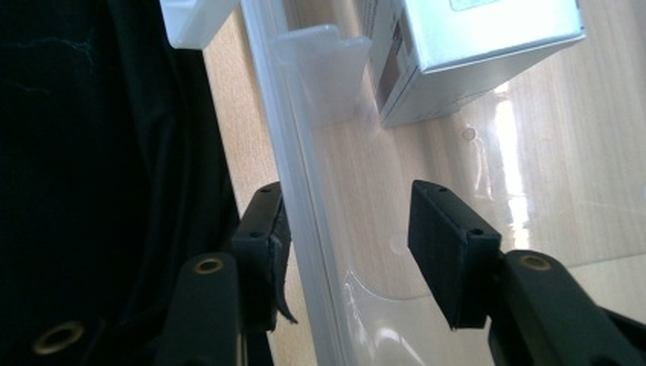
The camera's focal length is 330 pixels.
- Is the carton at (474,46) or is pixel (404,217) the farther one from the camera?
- pixel (404,217)
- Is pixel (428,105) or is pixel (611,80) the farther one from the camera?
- pixel (611,80)
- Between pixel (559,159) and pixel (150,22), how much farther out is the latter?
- 2.6cm
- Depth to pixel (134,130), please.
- 17.5cm
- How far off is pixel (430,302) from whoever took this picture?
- 16.1cm
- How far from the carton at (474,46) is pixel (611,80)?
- 13.5cm
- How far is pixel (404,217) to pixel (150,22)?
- 17.3cm
